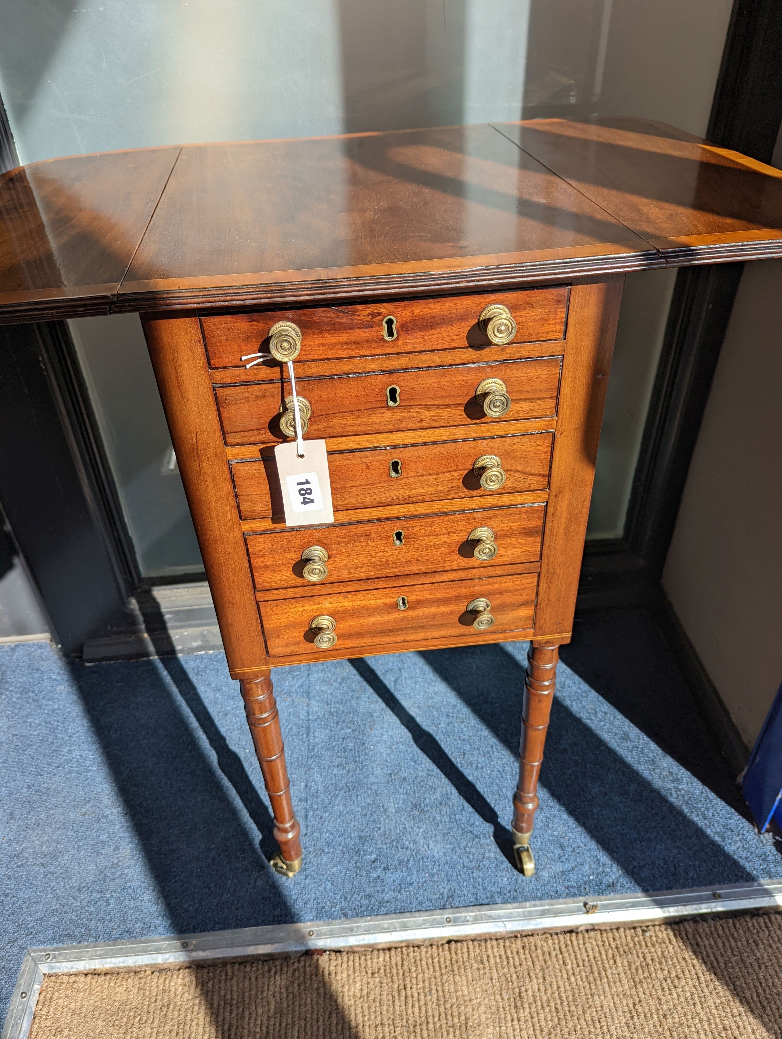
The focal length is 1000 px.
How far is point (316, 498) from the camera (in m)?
0.968
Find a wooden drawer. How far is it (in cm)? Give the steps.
Pixel: (373, 325)
Edge pixels: (205, 341), (566, 313)
Size in the image = √((566 - 205)² + (341 - 313)²) = 362 px
Actual size ≈ 32.6 cm
Depth = focal length · actual size / size in the image = 1000 · 32.6 / 362 = 90.1 cm
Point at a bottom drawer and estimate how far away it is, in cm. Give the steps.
Pixel: (400, 615)
Edge pixels: (265, 630), (533, 600)
Size in the image = √((533 - 265)² + (630 - 600)²) = 270 px
Actual size ≈ 29.4 cm
Depth = focal length · actual size / size in the image = 1000 · 29.4 / 270 = 108.9 cm
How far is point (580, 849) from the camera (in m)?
1.312
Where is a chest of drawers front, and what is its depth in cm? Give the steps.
Pixel: (398, 484)
Edge pixels: (232, 671), (589, 281)
Size in the image = √((589 - 232)² + (671 - 281)²) = 529 px
Actual size ≈ 52.0 cm
Depth = focal length · actual size / size in the image = 1000 · 52.0 / 529 = 98.3 cm
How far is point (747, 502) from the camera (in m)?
1.364
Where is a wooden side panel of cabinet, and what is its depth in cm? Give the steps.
Pixel: (575, 450)
Edge pixels: (550, 637), (603, 278)
Size in the image = √((603 - 550)² + (637 - 278)²) = 363 px
Actual size ≈ 35.8 cm
Depth = focal length · actual size / size in the image = 1000 · 35.8 / 363 = 98.6 cm
